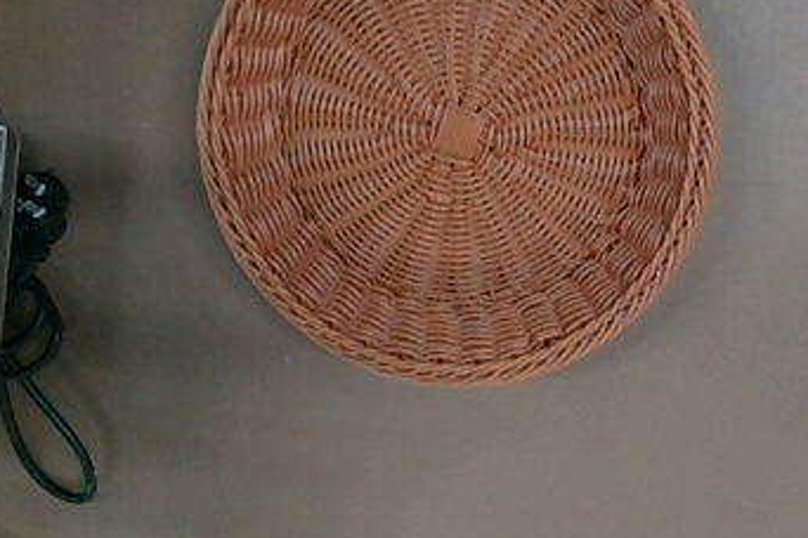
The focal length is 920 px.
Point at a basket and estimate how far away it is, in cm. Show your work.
Pixel: (459, 88)
Edge pixels: (199, 122), (714, 122)
Size in pixels = 714 − 199 = 515 px
Physical size ≈ 29.2 cm
Distance from the camera = focal length × physical size ÷ size in pixels = 920 × 29.2 ÷ 515 = 52.2 cm
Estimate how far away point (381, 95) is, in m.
0.55
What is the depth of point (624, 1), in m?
0.52
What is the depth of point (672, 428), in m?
0.62
